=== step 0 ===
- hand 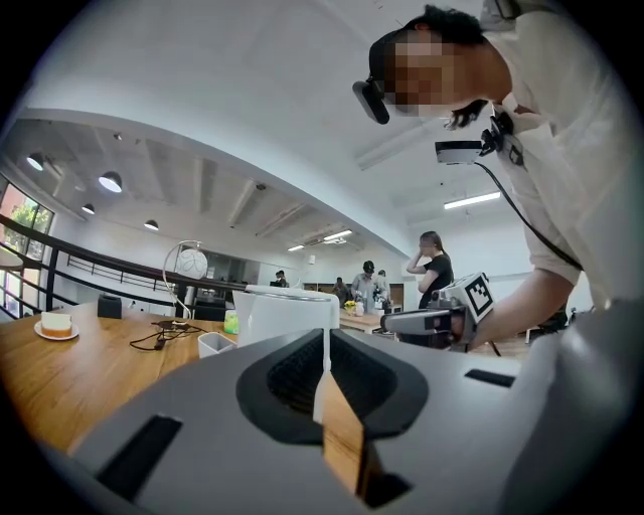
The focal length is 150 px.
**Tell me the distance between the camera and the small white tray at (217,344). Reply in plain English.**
I'd estimate 40 cm.

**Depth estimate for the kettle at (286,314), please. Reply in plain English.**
Roughly 17 cm.

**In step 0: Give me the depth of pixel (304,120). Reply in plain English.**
Maybe 194 cm.

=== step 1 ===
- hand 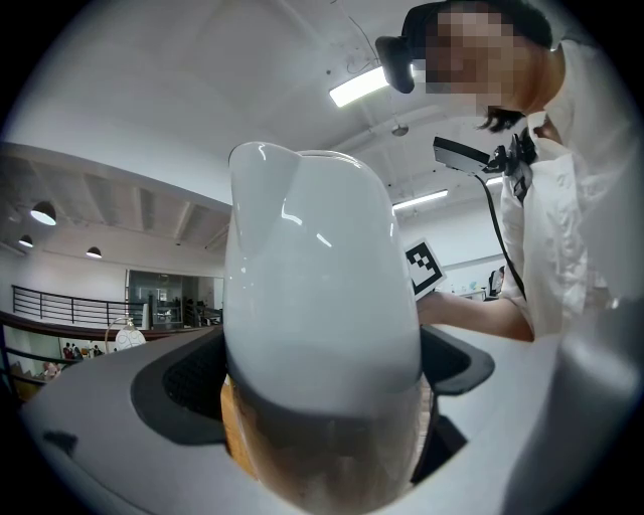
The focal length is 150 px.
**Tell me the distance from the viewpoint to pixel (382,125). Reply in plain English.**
179 cm or so.

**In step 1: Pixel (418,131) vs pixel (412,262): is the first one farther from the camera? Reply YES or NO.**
YES

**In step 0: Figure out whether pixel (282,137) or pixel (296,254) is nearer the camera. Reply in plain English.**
The nearer one is pixel (282,137).

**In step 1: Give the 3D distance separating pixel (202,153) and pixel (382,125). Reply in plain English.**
approx 246 cm

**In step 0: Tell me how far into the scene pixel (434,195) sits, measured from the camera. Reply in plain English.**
Estimated at 322 cm.

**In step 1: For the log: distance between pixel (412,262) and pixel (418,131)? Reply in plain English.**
I get 312 cm.

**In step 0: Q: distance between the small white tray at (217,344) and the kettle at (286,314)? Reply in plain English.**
Best guess: 44 cm.

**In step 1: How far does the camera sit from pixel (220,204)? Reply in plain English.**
It's about 137 cm away.

